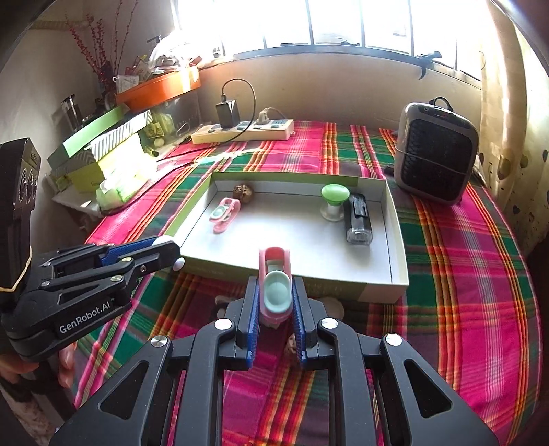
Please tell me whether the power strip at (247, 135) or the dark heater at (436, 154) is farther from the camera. power strip
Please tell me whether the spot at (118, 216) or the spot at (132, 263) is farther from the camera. spot at (118, 216)
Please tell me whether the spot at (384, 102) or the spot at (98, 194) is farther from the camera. spot at (384, 102)
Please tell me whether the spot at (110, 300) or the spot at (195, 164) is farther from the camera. spot at (195, 164)
